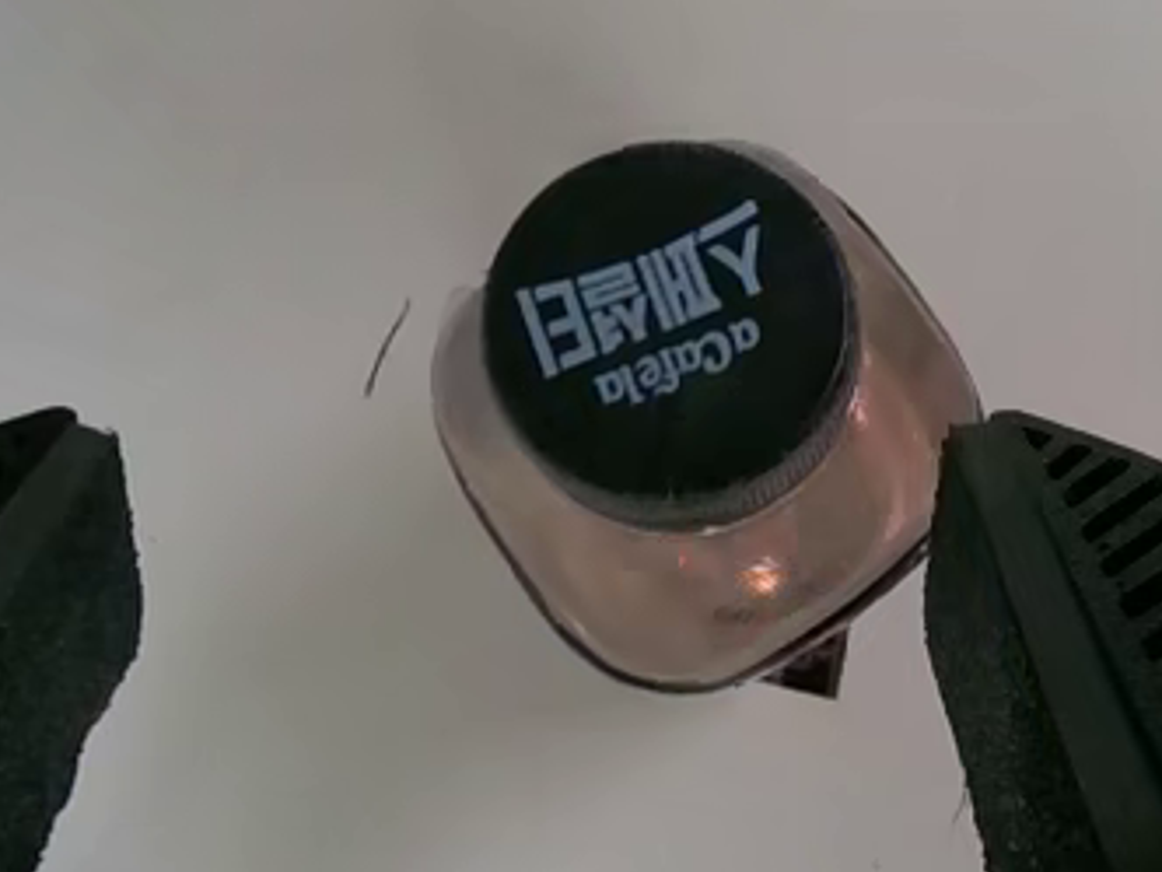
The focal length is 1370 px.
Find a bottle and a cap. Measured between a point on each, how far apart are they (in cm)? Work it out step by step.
Bottle: pixel (705, 397), depth ≈ 13.2 cm
Cap: pixel (666, 295), depth ≈ 13.5 cm
Gap in the image plane ≈ 1.0 cm
Depth gap = 13.5 - 13.2 = 0.3 cm
Distance = √(gap in the image plane² + depth gap²) = √(1.0² + 0.3²) = 1.0 cm
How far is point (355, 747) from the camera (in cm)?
29.7
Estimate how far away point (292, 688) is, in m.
0.302
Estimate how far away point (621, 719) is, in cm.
29.2
